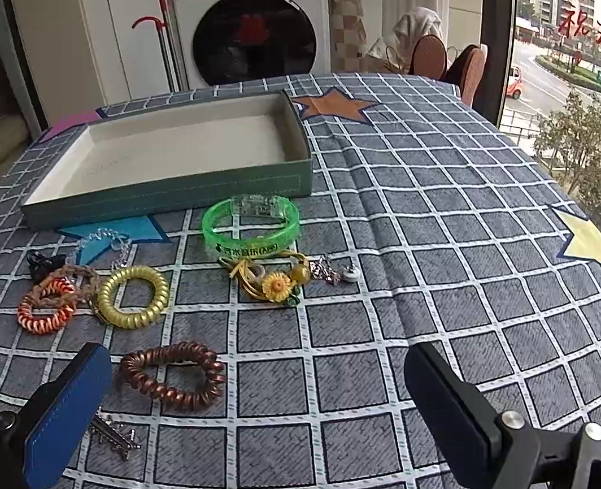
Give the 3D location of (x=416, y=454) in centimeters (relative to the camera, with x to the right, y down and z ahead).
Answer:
(6.2, 10.5, 14.7)

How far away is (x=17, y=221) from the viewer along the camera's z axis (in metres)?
0.301

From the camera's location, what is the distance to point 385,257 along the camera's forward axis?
25.1 centimetres

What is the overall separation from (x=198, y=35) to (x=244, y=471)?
1.424 m

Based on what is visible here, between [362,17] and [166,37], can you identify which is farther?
[362,17]

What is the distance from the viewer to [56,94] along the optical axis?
3.015ft

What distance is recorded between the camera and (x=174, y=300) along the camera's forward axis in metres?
0.223

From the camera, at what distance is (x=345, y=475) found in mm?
141

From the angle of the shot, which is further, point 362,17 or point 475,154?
point 362,17

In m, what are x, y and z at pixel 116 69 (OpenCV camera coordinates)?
(-0.715, -0.714, 1.124)

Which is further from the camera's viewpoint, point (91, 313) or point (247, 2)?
point (247, 2)

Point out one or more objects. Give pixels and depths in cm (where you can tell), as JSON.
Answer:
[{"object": "tray", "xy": [175, 195], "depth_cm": 28.6}, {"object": "brown coil tie", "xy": [175, 376]}, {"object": "small silver charm", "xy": [336, 274], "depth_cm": 23.6}]

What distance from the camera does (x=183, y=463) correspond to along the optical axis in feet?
0.471

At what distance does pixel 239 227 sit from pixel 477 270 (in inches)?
7.53

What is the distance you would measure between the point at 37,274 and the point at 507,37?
1.339m

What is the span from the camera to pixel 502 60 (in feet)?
3.041

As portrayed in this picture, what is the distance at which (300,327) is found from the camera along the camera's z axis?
206 millimetres

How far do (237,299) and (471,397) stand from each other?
174 millimetres
